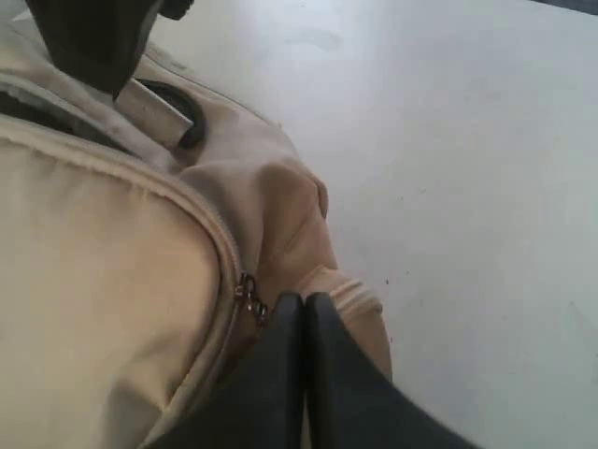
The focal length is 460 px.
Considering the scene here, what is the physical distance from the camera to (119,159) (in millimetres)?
177

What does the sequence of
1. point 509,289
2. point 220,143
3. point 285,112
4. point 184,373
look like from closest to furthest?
point 184,373 → point 220,143 → point 509,289 → point 285,112

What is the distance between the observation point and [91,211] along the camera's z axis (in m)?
0.173

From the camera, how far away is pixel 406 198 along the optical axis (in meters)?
0.348

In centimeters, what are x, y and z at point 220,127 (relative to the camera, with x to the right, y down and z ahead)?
(-3.8, -3.8, 23.0)

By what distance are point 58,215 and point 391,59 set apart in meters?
0.357

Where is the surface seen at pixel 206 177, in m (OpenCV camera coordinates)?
(-0.038, -0.011, 0.193)

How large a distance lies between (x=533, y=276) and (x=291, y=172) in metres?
0.192

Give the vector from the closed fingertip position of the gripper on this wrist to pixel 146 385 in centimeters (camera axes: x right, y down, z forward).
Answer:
(-5.2, 2.9, 3.5)

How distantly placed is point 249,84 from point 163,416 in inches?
14.02

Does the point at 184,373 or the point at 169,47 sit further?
the point at 169,47

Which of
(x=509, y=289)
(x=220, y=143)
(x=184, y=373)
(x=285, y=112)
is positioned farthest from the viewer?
(x=285, y=112)

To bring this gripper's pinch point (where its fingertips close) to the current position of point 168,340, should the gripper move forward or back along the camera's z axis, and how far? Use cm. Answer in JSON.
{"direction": "forward", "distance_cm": 3.7}

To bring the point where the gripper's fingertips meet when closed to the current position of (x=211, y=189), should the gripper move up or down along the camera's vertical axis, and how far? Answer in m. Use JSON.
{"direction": "up", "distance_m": 0.038}

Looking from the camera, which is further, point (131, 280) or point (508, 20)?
point (508, 20)

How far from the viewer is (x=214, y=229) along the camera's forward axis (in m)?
0.167

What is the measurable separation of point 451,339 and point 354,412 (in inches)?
9.35

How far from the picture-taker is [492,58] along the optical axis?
0.423 metres

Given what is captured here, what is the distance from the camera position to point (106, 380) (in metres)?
0.156

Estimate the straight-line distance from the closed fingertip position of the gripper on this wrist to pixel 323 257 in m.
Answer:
0.083

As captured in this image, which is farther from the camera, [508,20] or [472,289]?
[508,20]

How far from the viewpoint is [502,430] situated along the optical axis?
0.824 ft

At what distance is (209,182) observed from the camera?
19.1cm

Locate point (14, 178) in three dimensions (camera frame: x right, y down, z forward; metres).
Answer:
(-0.108, -0.010, 0.177)

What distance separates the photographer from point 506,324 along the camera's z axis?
283 millimetres

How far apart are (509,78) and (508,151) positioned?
0.280 feet

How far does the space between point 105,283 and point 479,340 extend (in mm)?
219
